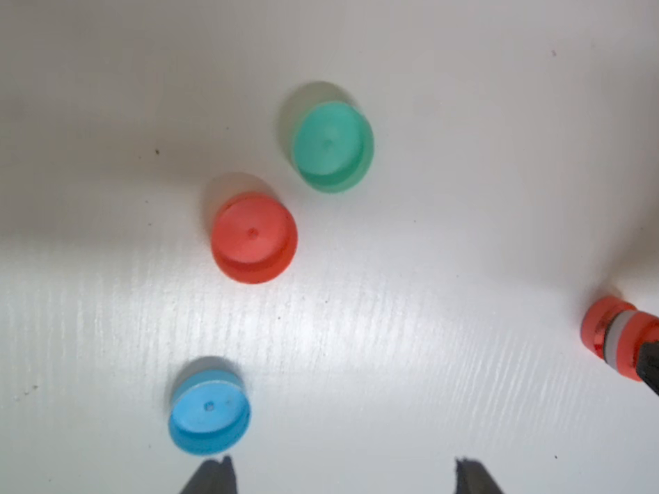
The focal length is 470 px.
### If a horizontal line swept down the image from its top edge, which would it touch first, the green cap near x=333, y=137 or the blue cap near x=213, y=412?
The green cap.

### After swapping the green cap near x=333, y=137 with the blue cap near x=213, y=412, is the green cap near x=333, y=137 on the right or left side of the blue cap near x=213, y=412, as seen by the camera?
Left.

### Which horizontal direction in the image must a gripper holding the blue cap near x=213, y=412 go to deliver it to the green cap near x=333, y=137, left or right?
Right.

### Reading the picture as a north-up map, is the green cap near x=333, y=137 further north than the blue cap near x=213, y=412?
Yes.

